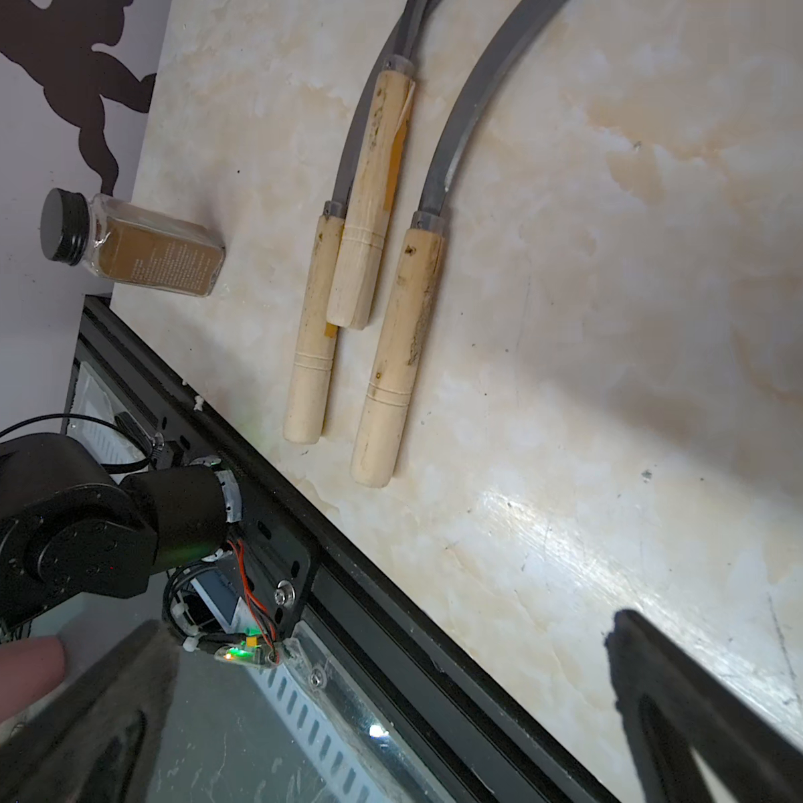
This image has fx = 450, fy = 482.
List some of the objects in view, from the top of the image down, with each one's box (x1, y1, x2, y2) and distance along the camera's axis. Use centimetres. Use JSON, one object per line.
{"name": "sickle with wooden handle", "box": [351, 0, 566, 487], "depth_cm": 23.1}
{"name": "sickle with wooden handle", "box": [327, 0, 425, 329], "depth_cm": 25.1}
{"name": "sickle with wooden handle", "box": [283, 18, 404, 444], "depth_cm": 27.1}
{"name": "spice jar", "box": [41, 188, 225, 296], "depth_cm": 28.4}

